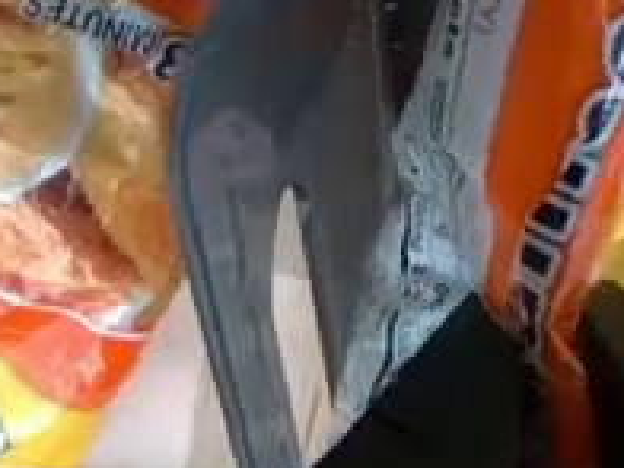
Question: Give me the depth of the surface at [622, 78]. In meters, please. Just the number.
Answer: 0.089

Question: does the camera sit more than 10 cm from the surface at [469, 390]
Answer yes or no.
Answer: no

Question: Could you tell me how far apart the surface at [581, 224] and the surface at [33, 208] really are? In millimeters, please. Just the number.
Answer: 85

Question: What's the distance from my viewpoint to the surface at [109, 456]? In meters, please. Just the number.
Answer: 0.222

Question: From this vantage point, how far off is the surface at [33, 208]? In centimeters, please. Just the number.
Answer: 14.9

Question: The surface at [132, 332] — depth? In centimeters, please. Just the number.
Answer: 16.7

